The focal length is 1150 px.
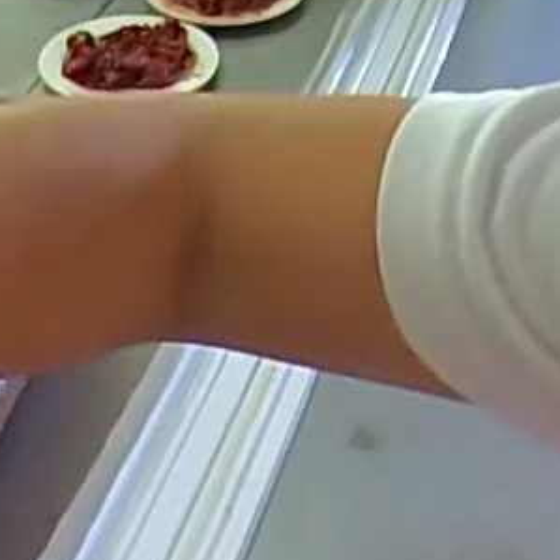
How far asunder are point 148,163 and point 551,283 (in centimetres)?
10.5

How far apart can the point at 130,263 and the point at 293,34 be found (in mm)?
779

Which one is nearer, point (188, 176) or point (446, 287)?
point (446, 287)

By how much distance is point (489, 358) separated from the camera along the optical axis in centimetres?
27.3

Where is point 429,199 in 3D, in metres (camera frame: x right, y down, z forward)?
(0.035, -0.019, 0.275)

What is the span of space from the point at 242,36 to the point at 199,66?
87mm

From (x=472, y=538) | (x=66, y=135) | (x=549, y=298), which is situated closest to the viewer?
(x=549, y=298)

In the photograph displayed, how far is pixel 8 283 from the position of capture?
0.27 m

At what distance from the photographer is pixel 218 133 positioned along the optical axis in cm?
30.7

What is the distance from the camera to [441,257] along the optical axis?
27.1 cm

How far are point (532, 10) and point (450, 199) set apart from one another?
0.99 meters

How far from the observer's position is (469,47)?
3.705 ft

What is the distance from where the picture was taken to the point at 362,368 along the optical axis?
31.7 cm

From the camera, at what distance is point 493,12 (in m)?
1.17

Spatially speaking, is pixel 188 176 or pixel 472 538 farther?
pixel 472 538

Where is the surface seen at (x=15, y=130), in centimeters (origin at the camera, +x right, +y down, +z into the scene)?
(-6.6, -3.7, 28.4)

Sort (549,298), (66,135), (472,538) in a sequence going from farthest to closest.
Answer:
(472,538) → (66,135) → (549,298)

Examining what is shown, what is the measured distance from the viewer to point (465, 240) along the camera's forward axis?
0.27 meters

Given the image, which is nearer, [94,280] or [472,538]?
[94,280]

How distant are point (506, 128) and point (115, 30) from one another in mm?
753

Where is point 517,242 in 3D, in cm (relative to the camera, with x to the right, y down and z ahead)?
(5.4, -0.8, 26.7)

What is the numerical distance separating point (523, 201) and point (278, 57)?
778 mm

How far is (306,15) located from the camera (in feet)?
3.44
